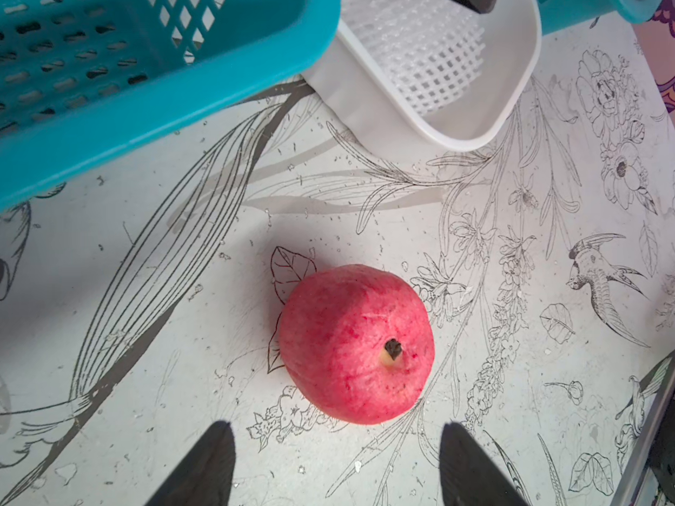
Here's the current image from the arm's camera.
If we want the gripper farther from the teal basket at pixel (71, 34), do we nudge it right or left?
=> right
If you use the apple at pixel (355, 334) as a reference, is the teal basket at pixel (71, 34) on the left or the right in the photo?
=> left
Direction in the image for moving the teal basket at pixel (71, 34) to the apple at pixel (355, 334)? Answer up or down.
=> down
